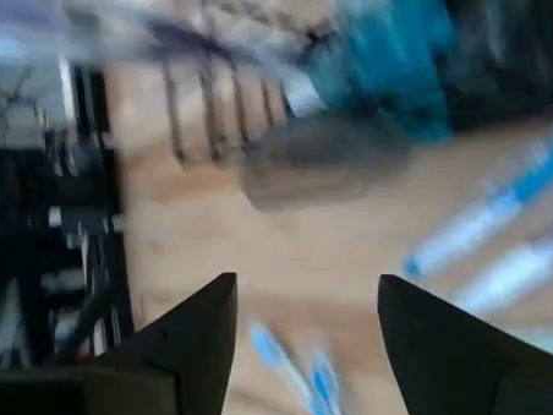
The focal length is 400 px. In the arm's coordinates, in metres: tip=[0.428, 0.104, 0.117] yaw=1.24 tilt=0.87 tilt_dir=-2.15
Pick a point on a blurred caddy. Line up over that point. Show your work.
Blurred caddy: at (393, 61)
Going straight down, the gripper lands at: (491, 232)
Offset right in the picture ≈ -0.031 m
Offset up in the picture ≈ 0.077 m
Picture right, in the arm's axes = (cos(yaw), sin(yaw)) = (cos(1.24), sin(1.24)) = (0.325, 0.946)
Picture up, in the arm's axes = (-sin(yaw), cos(yaw)) = (-0.946, 0.325)
Move = offset right × picture right + offset up × picture up = -0.031 × (0.325, 0.946) + 0.077 × (-0.946, 0.325) = (-0.083, -0.004) m
New position = tip + move = (0.428, 0.104) + (-0.083, -0.004) = (0.345, 0.100) m
Distance to move = √((-0.083)² + (-0.004)²) = 0.083 m
Lined up before moving (within 0.02 m)? 0.083 ≥ 0.02, so no
